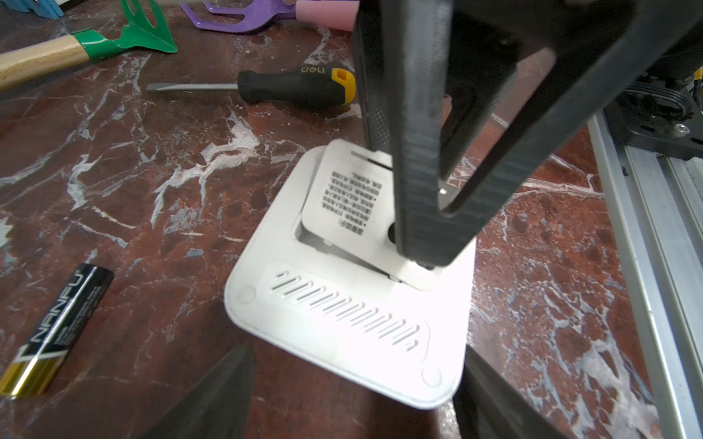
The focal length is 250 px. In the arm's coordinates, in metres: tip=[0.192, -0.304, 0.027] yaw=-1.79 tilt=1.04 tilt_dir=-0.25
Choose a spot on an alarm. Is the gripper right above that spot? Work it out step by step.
Alarm: at (343, 322)
Where the gripper would land: (350, 357)
Gap right in the image ≈ -0.004 m
Gap up in the image ≈ 0.007 m
Image right, in the arm's axes = (cos(yaw), sin(yaw)) = (cos(-1.79), sin(-1.79)) = (-0.217, -0.976)
Image up, in the arm's axes = (-sin(yaw), cos(yaw)) = (0.976, -0.217)
Move = gap right * image right + gap up * image up = -0.004 * (-0.217, -0.976) + 0.007 * (0.976, -0.217) = (0.008, 0.002) m
Target = tip + move = (0.192, -0.304) + (0.008, 0.002) = (0.200, -0.302) m
Distance to move = sqrt(0.008^2 + 0.002^2) = 0.008 m
Lined up (within 0.02 m)? 0.008 < 0.02, so yes
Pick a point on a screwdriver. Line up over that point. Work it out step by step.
Screwdriver: at (297, 86)
Where the gripper would land: (350, 357)
Gap right in the image ≈ -0.038 m
Gap up in the image ≈ 0.164 m
Image right, in the arm's axes = (cos(yaw), sin(yaw)) = (cos(-1.79), sin(-1.79)) = (-0.217, -0.976)
Image up, in the arm's axes = (-sin(yaw), cos(yaw)) = (0.976, -0.217)
Move = gap right * image right + gap up * image up = -0.038 * (-0.217, -0.976) + 0.164 * (0.976, -0.217) = (0.168, 0.001) m
Target = tip + move = (0.192, -0.304) + (0.168, 0.001) = (0.360, -0.303) m
Distance to move = sqrt(0.168^2 + 0.001^2) = 0.168 m
Lined up already (within 0.02 m)? 0.168 >= 0.02, so no
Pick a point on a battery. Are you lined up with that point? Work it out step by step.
Battery: at (57, 330)
Where the gripper would land: (350, 357)
Gap right in the image ≈ -0.121 m
Gap up in the image ≈ 0.010 m
Image right, in the arm's axes = (cos(yaw), sin(yaw)) = (cos(-1.79), sin(-1.79)) = (-0.217, -0.976)
Image up, in the arm's axes = (-sin(yaw), cos(yaw)) = (0.976, -0.217)
Move = gap right * image right + gap up * image up = -0.121 * (-0.217, -0.976) + 0.010 * (0.976, -0.217) = (0.036, 0.116) m
Target = tip + move = (0.192, -0.304) + (0.036, 0.116) = (0.228, -0.188) m
Distance to move = sqrt(0.036^2 + 0.116^2) = 0.121 m
Lined up (within 0.02 m)? 0.121 >= 0.02, so no
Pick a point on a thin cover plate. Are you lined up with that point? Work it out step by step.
Thin cover plate: at (343, 205)
Where the gripper would land: (350, 357)
Gap right in the image ≈ -0.004 m
Gap up in the image ≈ 0.047 m
Image right, in the arm's axes = (cos(yaw), sin(yaw)) = (cos(-1.79), sin(-1.79)) = (-0.217, -0.976)
Image up, in the arm's axes = (-sin(yaw), cos(yaw)) = (0.976, -0.217)
Move = gap right * image right + gap up * image up = -0.004 * (-0.217, -0.976) + 0.047 * (0.976, -0.217) = (0.047, -0.006) m
Target = tip + move = (0.192, -0.304) + (0.047, -0.006) = (0.239, -0.310) m
Distance to move = sqrt(0.047^2 + (-0.006)^2) = 0.047 m
Lined up (within 0.02 m)? 0.047 >= 0.02, so no
